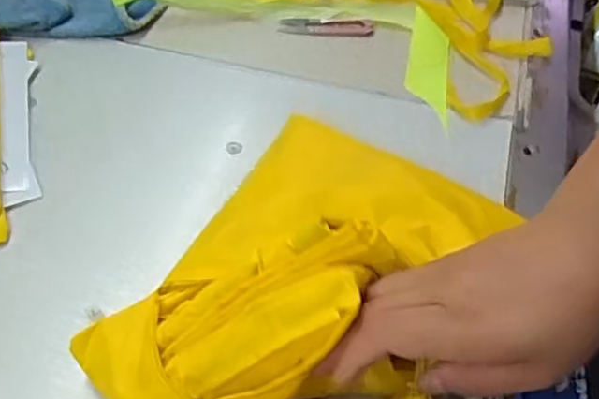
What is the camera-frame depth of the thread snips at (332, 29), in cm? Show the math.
Opposite edges: (278, 27), (375, 29)
Real size parallel to the image plane ≈ 10.9 cm
Size in the image = √((375 − 278)² + (29 − 27)²) = 97 px
Focal length ≈ 640 px
Depth = focal length × real size / size in the image = 640 × 10.9 / 97 = 71.9 cm
